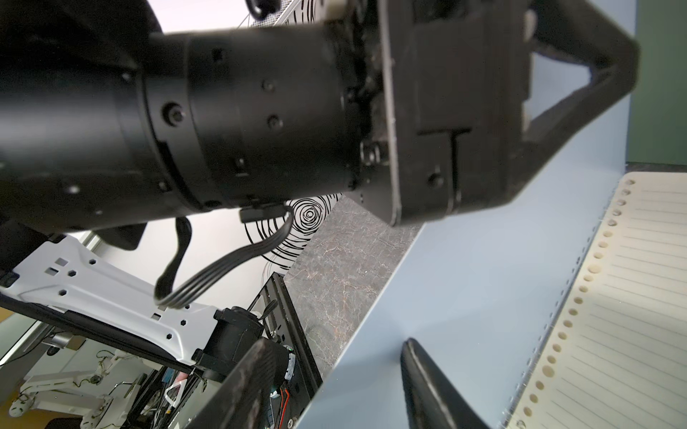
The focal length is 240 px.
Along where the gripper points, the separation between its tips and the cream spiral-bound notebook at pixel (609, 373) is 3.6cm.
The arm's lateral step to align the jaws with the cream spiral-bound notebook at pixel (609, 373) is 17.9cm to the right.
